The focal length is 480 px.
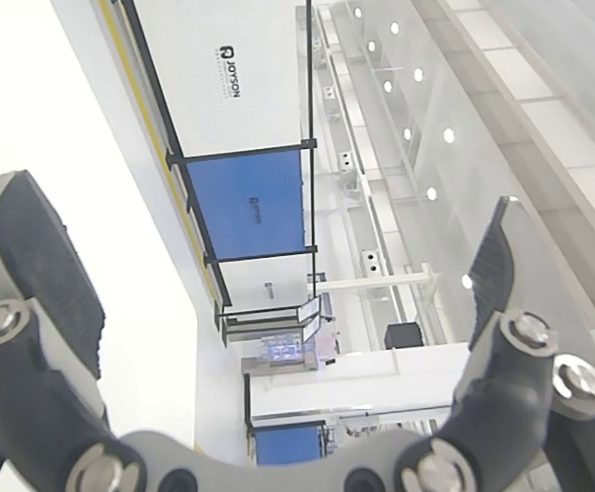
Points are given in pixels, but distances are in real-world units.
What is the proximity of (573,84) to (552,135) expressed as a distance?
22.65 inches

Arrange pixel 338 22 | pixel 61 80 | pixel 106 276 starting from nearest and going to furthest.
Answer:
pixel 61 80 < pixel 106 276 < pixel 338 22

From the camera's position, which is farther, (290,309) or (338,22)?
(338,22)

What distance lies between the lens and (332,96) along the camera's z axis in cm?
647.1

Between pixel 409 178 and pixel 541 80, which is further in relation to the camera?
pixel 409 178

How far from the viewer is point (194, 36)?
2.249 m

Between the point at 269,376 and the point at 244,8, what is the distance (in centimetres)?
343.7

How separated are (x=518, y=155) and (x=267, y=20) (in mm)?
3289

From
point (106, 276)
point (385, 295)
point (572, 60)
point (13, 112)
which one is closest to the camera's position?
point (13, 112)

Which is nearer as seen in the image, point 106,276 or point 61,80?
point 61,80

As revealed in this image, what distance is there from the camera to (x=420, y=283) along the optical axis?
5.597 meters

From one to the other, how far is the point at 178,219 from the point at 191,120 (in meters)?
0.936

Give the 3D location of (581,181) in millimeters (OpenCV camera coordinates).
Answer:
(2273, -535, 3721)

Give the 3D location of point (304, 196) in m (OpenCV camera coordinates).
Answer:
(0.051, -0.377, 3.370)

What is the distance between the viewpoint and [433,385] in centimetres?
445.1

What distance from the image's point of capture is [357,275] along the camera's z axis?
5722 millimetres

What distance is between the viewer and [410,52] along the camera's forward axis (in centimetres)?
580.4

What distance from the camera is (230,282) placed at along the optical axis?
4272 millimetres

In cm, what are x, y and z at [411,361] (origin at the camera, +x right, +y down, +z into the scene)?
(106.5, 104.8, 456.5)

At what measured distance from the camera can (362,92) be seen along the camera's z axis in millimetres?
6530

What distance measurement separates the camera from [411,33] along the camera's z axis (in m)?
5.624

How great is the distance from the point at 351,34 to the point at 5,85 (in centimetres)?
724.0

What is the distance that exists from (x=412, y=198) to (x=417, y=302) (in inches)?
53.38
